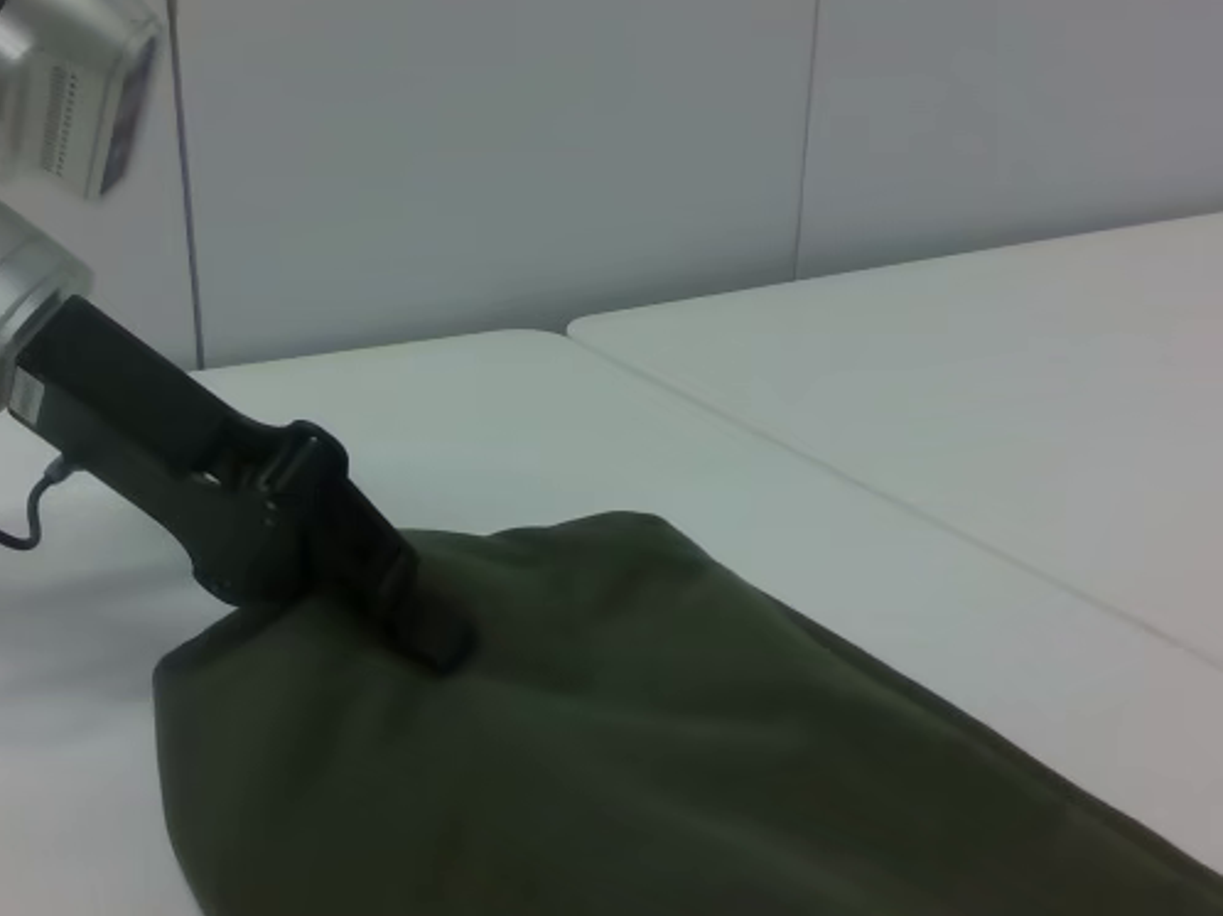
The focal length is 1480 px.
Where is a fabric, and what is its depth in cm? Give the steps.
Location: (674, 814)
Edges: (163, 778), (1054, 778)
Apparent span = 1054 − 163 = 891 px
Actual span ≈ 24.4 cm
Distance from the camera = focal length × actual span ÷ apparent span = 1480 × 24.4 ÷ 891 = 40.5 cm
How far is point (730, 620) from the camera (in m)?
0.499
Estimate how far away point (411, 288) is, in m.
0.840
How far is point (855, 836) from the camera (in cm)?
38.4
